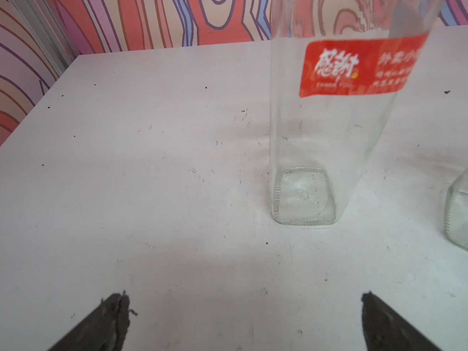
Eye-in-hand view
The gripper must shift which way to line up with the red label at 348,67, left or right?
right
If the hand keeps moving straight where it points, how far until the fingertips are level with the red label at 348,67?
~30 mm
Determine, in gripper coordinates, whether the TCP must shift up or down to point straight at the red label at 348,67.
up
